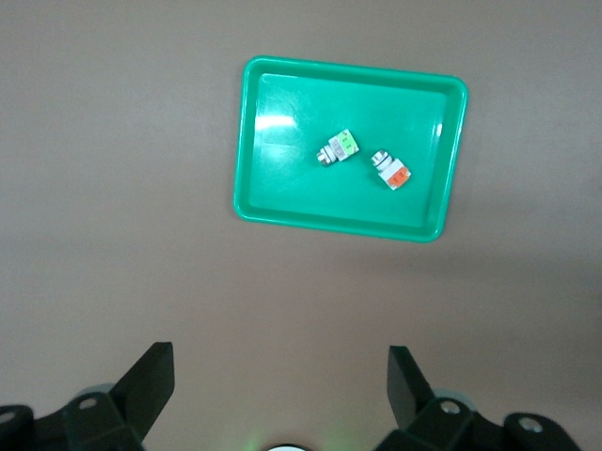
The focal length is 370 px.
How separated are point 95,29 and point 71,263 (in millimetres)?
394

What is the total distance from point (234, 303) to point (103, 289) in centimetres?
24.0

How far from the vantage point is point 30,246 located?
0.645m

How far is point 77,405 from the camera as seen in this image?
0.338 feet

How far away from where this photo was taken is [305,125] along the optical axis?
57.9 centimetres

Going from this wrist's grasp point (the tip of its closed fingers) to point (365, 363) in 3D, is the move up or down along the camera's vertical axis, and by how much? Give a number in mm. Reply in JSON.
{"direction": "down", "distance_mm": 179}

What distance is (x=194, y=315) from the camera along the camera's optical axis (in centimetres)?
65.5

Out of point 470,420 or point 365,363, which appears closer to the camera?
point 470,420

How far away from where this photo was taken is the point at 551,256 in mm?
598

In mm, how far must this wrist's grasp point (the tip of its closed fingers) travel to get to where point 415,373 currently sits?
63

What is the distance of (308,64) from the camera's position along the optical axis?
0.540 metres

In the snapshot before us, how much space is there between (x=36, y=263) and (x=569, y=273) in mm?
927

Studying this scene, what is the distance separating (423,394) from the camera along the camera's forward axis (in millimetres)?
116

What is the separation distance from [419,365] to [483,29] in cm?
55.6

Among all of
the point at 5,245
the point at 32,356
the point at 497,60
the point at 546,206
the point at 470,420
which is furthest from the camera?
the point at 32,356

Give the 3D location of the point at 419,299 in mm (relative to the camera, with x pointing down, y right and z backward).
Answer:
(120, 199, -626)

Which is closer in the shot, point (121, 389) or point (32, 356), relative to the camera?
point (121, 389)

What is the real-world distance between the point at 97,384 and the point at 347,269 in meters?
0.531

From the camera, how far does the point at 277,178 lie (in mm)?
599

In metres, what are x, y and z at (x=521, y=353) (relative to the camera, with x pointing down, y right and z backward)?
(0.219, 0.382, -0.635)

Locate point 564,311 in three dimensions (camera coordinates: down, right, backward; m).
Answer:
(0.140, 0.444, -0.615)

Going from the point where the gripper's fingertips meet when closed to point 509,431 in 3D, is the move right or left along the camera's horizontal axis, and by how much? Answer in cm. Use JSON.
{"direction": "right", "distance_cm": 6.5}

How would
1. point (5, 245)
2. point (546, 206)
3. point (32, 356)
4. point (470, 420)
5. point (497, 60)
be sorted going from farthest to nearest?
point (32, 356) > point (5, 245) > point (546, 206) > point (497, 60) > point (470, 420)

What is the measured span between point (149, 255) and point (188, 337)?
0.167 m

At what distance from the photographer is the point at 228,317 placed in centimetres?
65.2

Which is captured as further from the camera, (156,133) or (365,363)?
(365,363)

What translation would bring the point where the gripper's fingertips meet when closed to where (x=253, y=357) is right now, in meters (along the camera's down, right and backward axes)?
(0.172, -0.082, -0.501)
